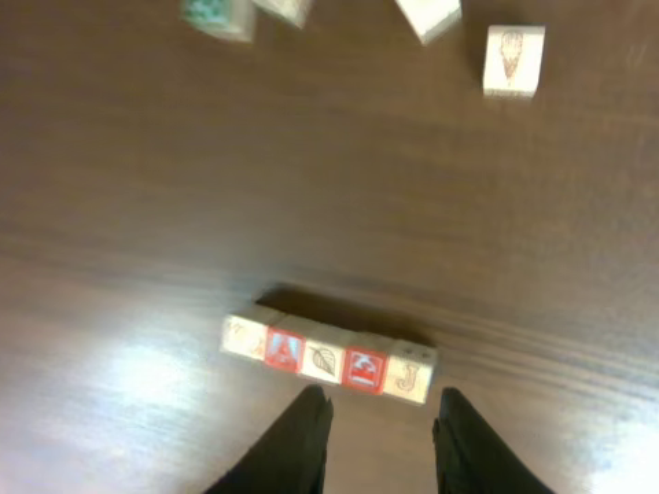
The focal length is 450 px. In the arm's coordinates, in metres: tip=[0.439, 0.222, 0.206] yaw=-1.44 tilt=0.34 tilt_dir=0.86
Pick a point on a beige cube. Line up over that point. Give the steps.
Beige cube: pixel (515, 41)
Spot straight below the gripper: (453, 241)
Error right in the picture ≈ 0.033 m
Error up in the picture ≈ 0.119 m
Picture right, in the arm's axes = (cos(yaw), sin(yaw)) = (cos(-1.44), sin(-1.44)) = (0.130, -0.991)
Picture up, in the arm's axes = (-sin(yaw), cos(yaw)) = (0.991, 0.130)
Move = error right · picture right + error up · picture up = 0.033 · (0.130, -0.991) + 0.119 · (0.991, 0.130) = (0.122, -0.017) m
New position = tip + move = (0.439, 0.222) + (0.122, -0.017) = (0.561, 0.205) m
Length of the move = √(0.122² + (-0.017)²) = 0.123 m
Already lined up (within 0.02 m)? 0.123 ≥ 0.02, so no
